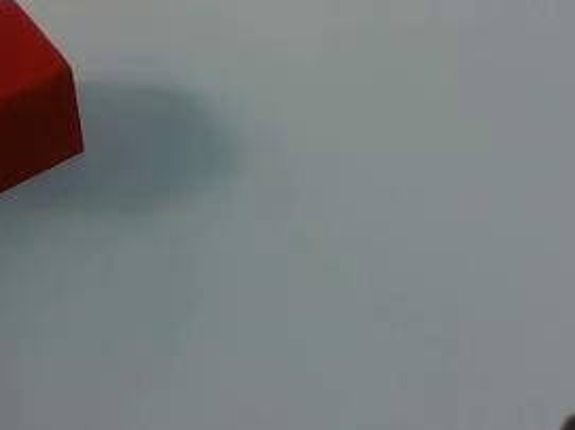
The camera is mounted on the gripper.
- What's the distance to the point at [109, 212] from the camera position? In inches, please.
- Approximately 19.3 in.
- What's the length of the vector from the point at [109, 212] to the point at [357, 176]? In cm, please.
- I get 9.7 cm.
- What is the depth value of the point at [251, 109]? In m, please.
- That's 0.527 m.
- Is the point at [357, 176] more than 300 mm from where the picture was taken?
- yes
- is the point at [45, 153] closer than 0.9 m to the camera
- yes
